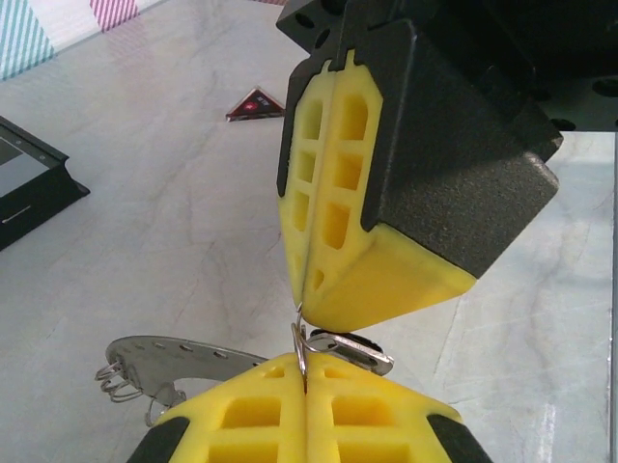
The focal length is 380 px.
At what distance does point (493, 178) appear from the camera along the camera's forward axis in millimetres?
81

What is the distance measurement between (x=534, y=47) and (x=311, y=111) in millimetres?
52

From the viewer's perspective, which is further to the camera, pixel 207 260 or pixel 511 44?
pixel 207 260

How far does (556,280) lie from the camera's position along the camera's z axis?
0.270 meters

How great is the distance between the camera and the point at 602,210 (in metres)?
0.312

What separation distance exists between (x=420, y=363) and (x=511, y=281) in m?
0.096

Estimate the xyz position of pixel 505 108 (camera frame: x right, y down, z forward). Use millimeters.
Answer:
(45, -28, 84)

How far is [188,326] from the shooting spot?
0.258 m

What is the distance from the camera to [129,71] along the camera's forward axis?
0.506 m

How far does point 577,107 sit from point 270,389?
0.316ft

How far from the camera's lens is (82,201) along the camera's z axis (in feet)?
1.125

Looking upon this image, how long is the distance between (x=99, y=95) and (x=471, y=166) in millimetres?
510

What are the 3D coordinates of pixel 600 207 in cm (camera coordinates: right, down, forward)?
(24.9, -2.1, 31.5)

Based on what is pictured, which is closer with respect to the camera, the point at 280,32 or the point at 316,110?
the point at 316,110

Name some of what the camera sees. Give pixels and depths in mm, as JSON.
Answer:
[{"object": "red triangle", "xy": [253, 105], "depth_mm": 425}]

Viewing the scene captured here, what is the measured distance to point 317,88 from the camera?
0.096m

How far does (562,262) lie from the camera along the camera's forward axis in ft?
0.919

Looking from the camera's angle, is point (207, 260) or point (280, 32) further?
point (280, 32)
